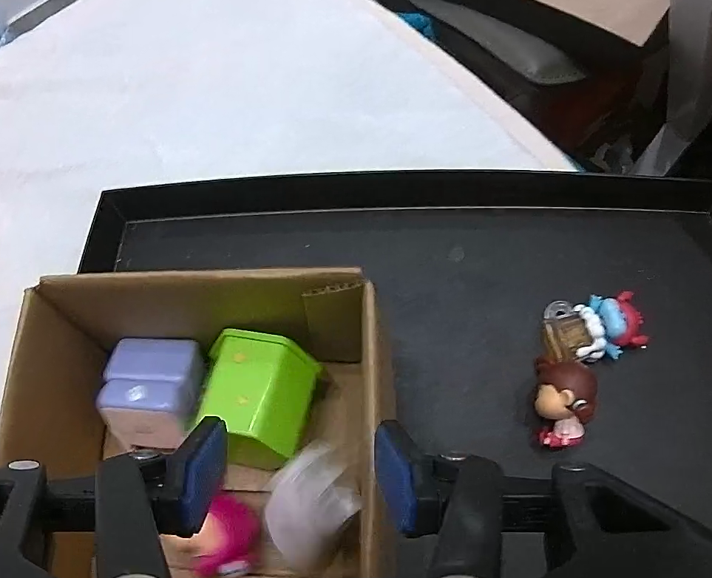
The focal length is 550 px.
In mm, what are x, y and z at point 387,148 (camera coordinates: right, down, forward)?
(22, -93, 358)

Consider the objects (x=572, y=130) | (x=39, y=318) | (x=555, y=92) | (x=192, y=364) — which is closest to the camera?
(x=39, y=318)

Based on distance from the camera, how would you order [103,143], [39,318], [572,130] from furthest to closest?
[572,130], [103,143], [39,318]

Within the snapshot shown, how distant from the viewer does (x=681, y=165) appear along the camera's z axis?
1.901ft

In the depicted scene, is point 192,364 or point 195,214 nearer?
point 192,364

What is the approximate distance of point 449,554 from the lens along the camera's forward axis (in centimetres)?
6.5

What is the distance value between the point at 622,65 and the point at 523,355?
0.902 feet

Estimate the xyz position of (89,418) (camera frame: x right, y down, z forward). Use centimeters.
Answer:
(-13.4, 6.6, 25.1)

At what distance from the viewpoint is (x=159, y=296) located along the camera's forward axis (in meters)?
0.220

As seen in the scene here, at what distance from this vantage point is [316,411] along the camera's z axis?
26.3 centimetres

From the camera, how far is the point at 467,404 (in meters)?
0.278

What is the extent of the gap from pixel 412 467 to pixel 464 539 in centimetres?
3.5

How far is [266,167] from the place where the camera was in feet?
1.170

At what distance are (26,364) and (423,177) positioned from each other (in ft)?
0.740

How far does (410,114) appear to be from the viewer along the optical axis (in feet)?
1.212

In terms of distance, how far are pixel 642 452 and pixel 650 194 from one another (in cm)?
15.5

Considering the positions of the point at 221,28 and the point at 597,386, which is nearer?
the point at 597,386

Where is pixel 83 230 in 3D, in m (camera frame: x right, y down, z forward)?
(-0.185, -0.041, 0.344)

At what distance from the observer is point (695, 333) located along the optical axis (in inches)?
11.23

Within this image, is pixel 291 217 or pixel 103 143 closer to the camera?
pixel 291 217

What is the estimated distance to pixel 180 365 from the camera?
0.243m

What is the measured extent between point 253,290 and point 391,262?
11.7cm

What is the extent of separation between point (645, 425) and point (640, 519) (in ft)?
0.742
